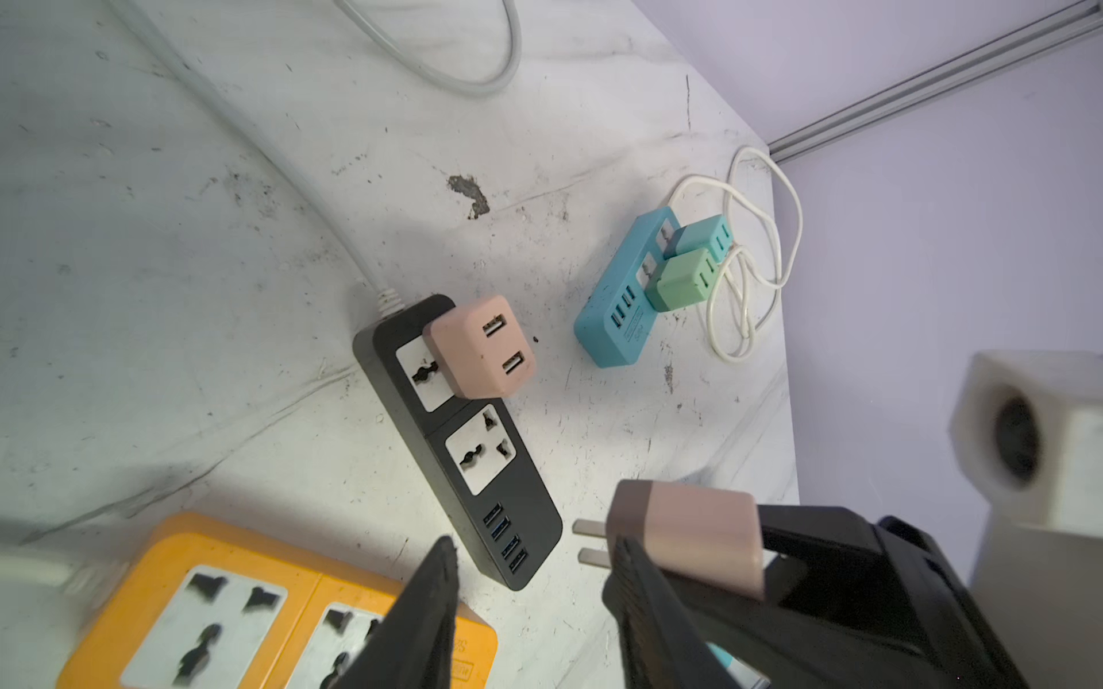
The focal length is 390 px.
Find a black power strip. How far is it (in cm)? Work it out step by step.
Pixel: (461, 436)
Edges: (397, 314), (529, 579)
Size in pixels = √((529 − 397)² + (579 − 314)²) = 296 px
Physical size ≈ 15.8 cm
Distance from the camera = focal length × physical size / size in pixels = 390 × 15.8 / 296 = 20.8 cm
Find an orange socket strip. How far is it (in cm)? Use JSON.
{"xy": [193, 541], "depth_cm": 13.4}
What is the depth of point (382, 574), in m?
0.201
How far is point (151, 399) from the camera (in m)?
0.153
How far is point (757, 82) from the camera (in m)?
0.575
